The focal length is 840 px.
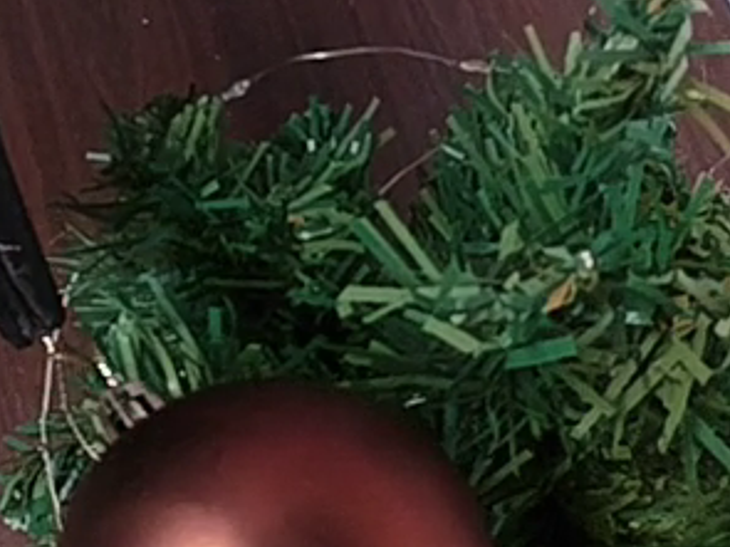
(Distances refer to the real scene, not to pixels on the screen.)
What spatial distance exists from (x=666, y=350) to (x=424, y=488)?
0.138 ft

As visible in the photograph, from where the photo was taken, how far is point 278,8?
42.1 cm

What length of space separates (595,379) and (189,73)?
32.8 cm

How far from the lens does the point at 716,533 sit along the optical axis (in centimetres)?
11.9

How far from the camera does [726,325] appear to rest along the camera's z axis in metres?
0.100

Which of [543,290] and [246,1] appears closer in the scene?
[543,290]

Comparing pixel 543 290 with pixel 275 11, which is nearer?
pixel 543 290

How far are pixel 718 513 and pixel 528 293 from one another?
0.050 m

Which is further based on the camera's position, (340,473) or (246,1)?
(246,1)

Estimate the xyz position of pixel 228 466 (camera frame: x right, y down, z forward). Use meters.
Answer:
(-0.012, 0.018, 0.075)

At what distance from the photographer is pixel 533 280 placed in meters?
0.102

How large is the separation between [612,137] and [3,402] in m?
0.298

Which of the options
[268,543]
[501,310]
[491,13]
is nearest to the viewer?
[268,543]

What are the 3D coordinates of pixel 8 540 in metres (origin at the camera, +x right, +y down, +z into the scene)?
(-0.143, 0.114, 0.314)

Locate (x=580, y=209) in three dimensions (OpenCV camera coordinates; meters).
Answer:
(0.028, -0.008, 0.105)

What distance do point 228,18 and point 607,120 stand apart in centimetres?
33.9

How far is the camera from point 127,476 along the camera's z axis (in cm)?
7.7

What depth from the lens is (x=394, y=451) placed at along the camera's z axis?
0.264 ft

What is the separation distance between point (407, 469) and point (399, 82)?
1.220 feet

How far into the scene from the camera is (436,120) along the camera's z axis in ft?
1.418

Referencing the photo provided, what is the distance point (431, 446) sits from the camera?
0.085 meters

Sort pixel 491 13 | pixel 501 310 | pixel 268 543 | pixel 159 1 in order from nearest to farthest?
pixel 268 543 < pixel 501 310 < pixel 159 1 < pixel 491 13

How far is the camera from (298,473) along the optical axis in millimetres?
75
